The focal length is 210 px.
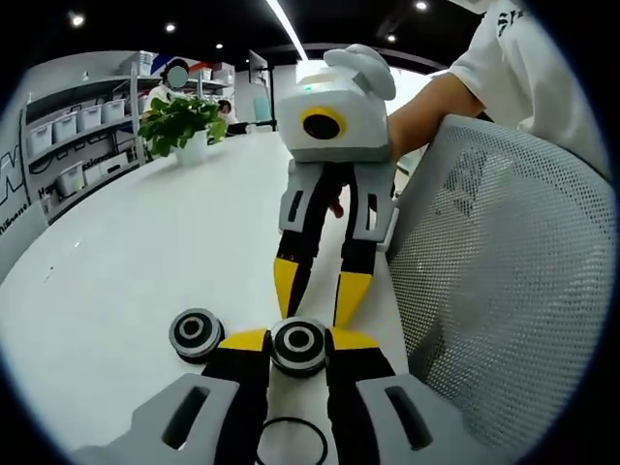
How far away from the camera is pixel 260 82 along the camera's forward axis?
161.3 cm

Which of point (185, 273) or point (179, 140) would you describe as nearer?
point (185, 273)

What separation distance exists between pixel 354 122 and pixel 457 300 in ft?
0.503

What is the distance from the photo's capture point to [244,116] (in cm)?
465.7

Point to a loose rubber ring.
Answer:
(292, 419)

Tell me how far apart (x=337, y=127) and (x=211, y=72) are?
4701 millimetres

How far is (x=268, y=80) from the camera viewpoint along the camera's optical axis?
1645mm

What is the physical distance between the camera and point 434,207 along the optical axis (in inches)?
7.49

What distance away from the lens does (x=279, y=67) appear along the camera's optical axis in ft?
13.461

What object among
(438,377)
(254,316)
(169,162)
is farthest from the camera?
(169,162)

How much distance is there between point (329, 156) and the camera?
14.5cm

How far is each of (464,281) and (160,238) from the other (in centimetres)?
37.0

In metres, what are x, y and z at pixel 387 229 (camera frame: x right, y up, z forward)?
(0.054, 0.005, 0.132)

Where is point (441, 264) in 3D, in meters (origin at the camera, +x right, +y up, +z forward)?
(0.123, -0.026, 0.158)

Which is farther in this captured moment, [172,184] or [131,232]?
[172,184]

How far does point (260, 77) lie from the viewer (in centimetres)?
156.6

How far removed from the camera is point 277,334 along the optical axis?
12.2 cm

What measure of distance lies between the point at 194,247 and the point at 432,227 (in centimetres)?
28.0
